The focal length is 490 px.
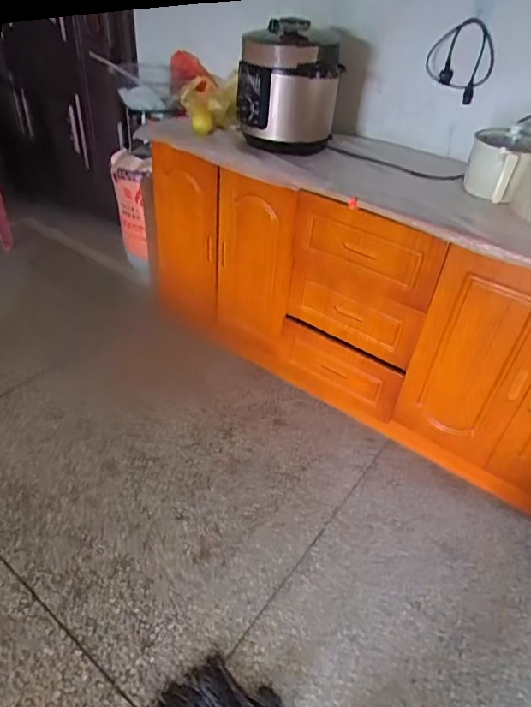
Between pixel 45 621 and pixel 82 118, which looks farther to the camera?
pixel 82 118

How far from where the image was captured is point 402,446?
1.489 m

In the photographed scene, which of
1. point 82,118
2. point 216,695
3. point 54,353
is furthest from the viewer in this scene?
point 82,118

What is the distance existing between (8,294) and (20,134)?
0.700 metres

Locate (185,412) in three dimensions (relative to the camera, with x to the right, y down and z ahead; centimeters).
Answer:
(-25.3, 18.8, 154.5)

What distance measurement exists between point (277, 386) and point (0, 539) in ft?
2.919

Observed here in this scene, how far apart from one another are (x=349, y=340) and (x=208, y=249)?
536 millimetres

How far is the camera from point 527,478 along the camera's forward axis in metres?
1.320

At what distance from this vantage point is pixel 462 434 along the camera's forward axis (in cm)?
136.1

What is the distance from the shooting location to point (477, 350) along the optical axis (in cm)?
123.5

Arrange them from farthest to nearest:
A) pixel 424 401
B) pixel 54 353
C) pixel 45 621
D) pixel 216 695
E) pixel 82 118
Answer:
pixel 82 118 → pixel 54 353 → pixel 424 401 → pixel 45 621 → pixel 216 695

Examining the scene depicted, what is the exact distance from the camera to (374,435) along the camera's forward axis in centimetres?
151.3

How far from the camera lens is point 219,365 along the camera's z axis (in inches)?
65.68

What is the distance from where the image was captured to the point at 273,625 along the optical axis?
107.8 cm

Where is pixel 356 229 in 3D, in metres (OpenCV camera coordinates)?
(0.224, -0.304, 1.201)

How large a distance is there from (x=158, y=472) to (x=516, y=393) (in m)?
0.962

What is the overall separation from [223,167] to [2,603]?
119.2cm

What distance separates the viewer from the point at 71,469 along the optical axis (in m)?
1.349

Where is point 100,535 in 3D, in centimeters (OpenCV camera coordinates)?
(-41.0, 45.3, 121.7)

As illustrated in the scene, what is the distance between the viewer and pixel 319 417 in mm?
1570

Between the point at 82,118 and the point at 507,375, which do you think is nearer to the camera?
the point at 507,375

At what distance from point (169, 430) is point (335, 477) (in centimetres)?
51.7
